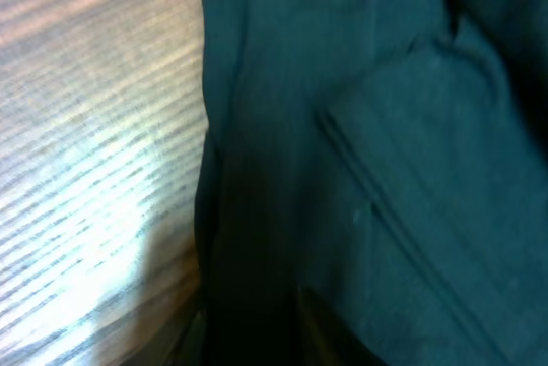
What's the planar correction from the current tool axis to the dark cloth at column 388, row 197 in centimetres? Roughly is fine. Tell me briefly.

5cm to the right and 2cm up.

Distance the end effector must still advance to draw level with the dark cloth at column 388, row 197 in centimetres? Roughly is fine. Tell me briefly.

3cm forward.

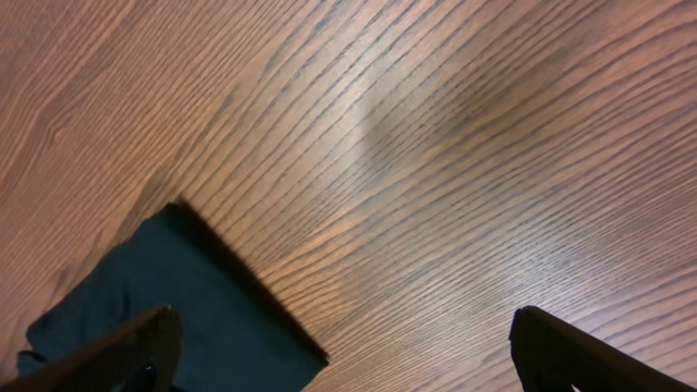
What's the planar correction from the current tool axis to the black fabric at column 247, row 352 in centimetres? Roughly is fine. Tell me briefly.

9cm to the left and 18cm down.

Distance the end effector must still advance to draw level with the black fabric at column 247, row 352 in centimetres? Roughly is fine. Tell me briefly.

15cm forward.

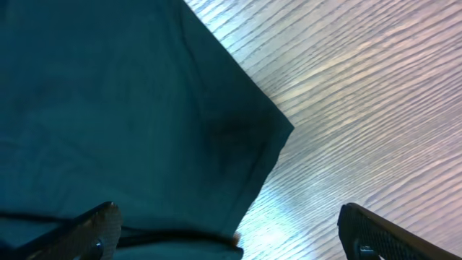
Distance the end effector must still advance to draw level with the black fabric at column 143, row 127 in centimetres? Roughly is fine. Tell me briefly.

16cm forward.

